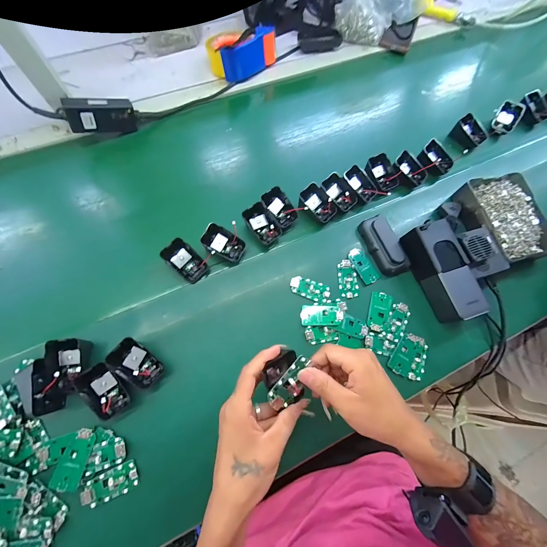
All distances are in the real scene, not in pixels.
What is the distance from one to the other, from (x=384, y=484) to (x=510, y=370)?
0.435 metres

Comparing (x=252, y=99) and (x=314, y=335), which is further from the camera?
(x=252, y=99)

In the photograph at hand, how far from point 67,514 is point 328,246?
19.62 inches

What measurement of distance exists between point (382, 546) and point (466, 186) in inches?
21.77

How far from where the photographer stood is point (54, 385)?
1.107 ft

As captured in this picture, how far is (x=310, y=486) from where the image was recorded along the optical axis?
1.302 feet

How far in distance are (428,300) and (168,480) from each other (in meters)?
0.465

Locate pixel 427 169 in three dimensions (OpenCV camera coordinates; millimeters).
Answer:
(306, -207, 504)

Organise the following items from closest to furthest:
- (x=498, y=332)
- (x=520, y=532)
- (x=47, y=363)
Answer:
(x=520, y=532) → (x=47, y=363) → (x=498, y=332)

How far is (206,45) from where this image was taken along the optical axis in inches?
22.87

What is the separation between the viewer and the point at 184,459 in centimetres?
33.7

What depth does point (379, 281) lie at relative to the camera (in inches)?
17.06

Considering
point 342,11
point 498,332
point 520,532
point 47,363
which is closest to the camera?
point 520,532

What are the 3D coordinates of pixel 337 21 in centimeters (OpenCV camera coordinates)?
(16.9, -66.5, 67.0)

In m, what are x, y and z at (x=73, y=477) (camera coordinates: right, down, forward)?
(-0.242, 0.247, 0.307)

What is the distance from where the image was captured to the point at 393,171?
49.1 cm

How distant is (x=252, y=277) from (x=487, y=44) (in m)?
0.996

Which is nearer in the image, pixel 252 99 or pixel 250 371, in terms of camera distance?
pixel 250 371

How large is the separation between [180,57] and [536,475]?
1851 millimetres

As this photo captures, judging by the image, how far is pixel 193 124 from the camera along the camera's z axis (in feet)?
2.158

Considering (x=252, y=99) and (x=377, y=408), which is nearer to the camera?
(x=377, y=408)

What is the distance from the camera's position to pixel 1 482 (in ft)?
0.964

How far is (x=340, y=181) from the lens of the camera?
47.1 centimetres
